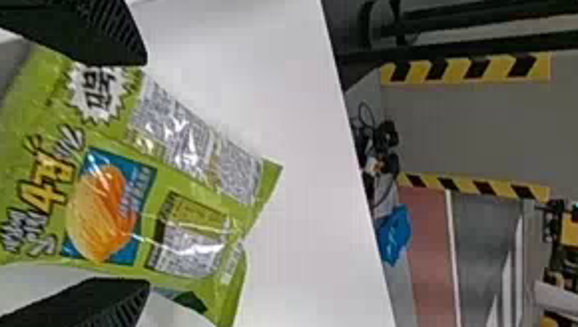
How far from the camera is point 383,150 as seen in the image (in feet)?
7.489

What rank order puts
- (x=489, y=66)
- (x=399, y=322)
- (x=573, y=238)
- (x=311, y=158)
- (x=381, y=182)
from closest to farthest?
(x=311, y=158)
(x=489, y=66)
(x=381, y=182)
(x=399, y=322)
(x=573, y=238)

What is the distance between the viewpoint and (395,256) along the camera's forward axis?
2.434 metres

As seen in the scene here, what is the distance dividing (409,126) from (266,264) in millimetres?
1992

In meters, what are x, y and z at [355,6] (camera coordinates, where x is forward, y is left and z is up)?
(2.052, -0.317, 0.742)

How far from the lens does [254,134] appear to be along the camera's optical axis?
1.434 ft

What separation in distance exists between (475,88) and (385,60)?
888 millimetres

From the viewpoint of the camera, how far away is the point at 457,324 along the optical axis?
386.2 cm

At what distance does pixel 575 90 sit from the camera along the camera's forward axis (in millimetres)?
1823

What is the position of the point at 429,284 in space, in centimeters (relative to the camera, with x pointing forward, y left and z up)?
(315.9, -104.0, -89.5)

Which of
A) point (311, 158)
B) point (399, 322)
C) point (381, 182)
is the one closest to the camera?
point (311, 158)

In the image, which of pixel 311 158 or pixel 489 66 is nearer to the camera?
pixel 311 158

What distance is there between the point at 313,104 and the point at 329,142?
0.213 feet

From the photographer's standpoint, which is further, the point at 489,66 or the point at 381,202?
the point at 381,202

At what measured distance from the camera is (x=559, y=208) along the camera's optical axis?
327.16 inches

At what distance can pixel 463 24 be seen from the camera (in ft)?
6.391

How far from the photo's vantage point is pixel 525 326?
7.446m

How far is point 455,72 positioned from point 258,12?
72.08 inches

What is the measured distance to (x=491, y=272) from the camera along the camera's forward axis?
4825 mm

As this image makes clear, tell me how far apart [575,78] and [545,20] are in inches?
28.99

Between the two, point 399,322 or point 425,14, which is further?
point 399,322

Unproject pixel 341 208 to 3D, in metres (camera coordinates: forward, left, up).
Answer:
(0.600, -0.074, -0.063)

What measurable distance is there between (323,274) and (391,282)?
2.163 meters
